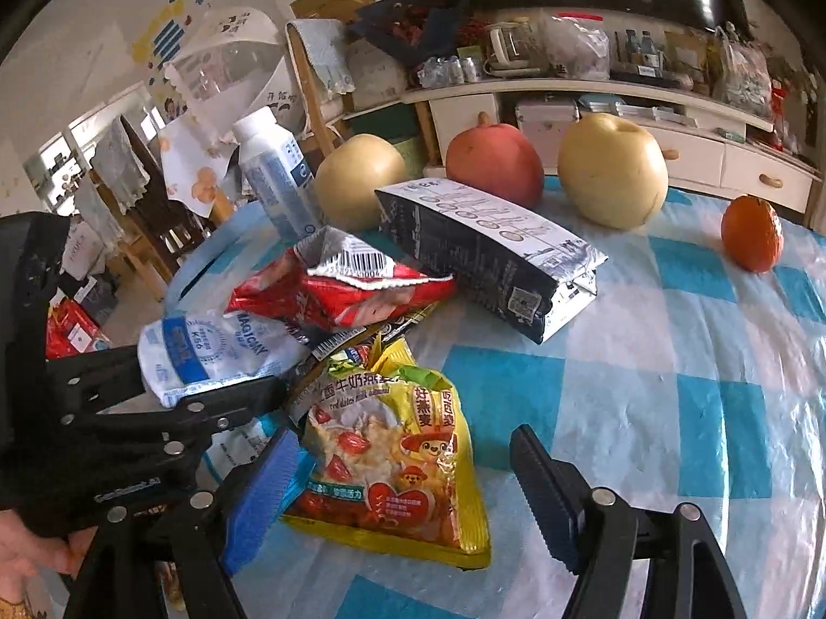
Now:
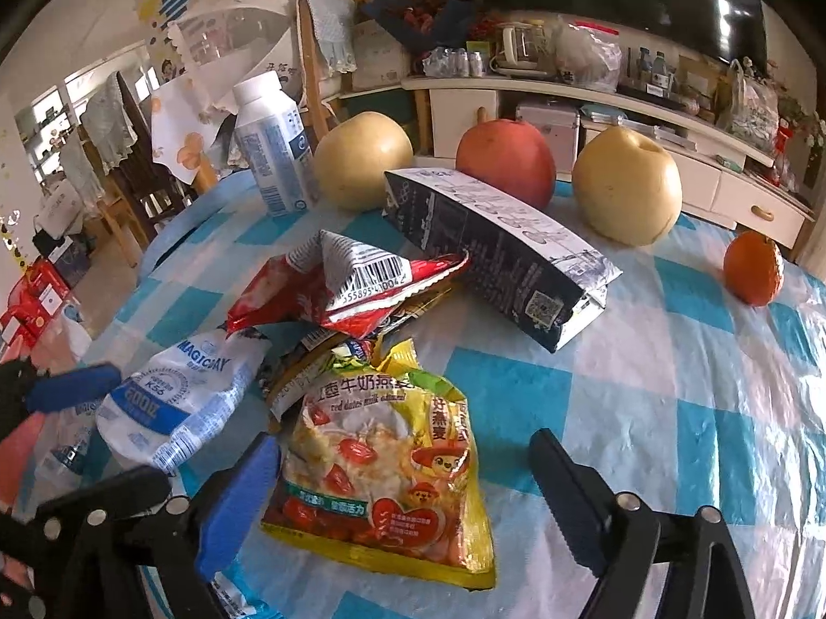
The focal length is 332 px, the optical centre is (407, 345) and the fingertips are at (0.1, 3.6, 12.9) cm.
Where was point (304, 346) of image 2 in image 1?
[315, 357]
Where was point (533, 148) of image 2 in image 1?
[514, 148]
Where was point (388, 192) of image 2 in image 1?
[380, 209]
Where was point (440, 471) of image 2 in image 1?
[426, 455]
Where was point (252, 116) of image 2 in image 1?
[253, 152]
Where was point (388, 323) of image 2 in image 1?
[389, 331]
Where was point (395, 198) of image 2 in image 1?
[387, 214]
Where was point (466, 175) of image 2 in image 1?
[455, 182]
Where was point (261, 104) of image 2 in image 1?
[259, 140]
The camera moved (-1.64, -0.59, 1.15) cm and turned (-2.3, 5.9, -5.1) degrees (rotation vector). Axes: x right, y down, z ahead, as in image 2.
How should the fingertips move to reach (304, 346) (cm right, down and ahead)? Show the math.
Same point in image 1: (315, 357)
Lens distortion: small
With the camera's turn undone = (315, 357) rotated by (2.3, -5.9, 5.1) degrees = (277, 334)
Parallax in x = 277 - 304 = -27 px
Pixels from centre = 277 - 407 = -130 px
Depth = (focal length * move right - pixels from centre * move ahead) / parallax = (332 * (-1.64) - (-130) * 1.15) / (-27) = (-544.48 - (-149.5)) / (-27) = -394.98 / (-27) = 14.6 cm
Right of the camera: about -4.7 cm
Down from the camera: about 0.0 cm
Offset = (right, down, depth) - fingertips = (-4.7, 0.0, 14.6) - (0.1, 3.6, 12.9) = (-4.8, -3.6, 1.7) cm
Between the fingers? no
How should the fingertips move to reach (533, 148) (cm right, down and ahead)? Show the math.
Same point in image 1: (514, 148)
Lens distortion: large, but it has little effect on this depth
With the camera's turn undone = (514, 148) rotated by (2.3, -5.9, 5.1) degrees = (497, 145)
Parallax in x = 497 - 533 = -36 px
Pixels from centre = 497 - 407 = 90 px
Depth = (focal length * move right - pixels from centre * move ahead) / parallax = (332 * (-1.64) - 90 * 1.15) / (-36) = (-544.48 - 103.5) / (-36) = -647.98 / (-36) = 18.0 cm
Right of the camera: about 8.3 cm
Down from the camera: about -13.1 cm
Offset = (right, down, depth) - fingertips = (8.3, -13.1, 18.0) - (0.1, 3.6, 12.9) = (8.2, -16.7, 5.1) cm
Between the fingers? no
